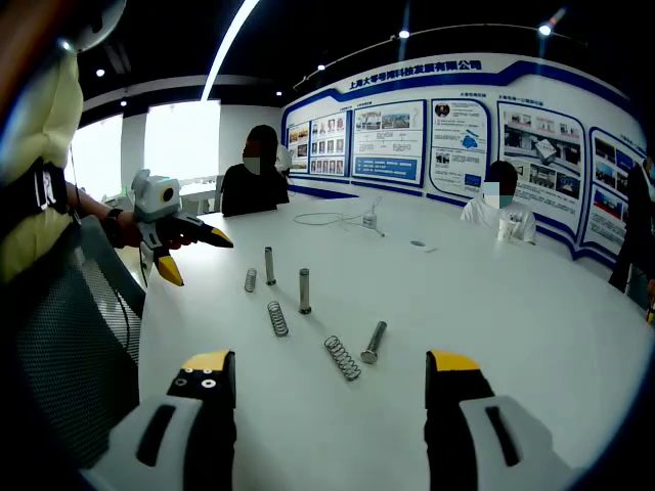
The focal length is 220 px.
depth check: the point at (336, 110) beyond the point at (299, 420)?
yep
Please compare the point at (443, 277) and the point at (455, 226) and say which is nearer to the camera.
the point at (443, 277)
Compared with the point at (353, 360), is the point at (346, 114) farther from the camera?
yep
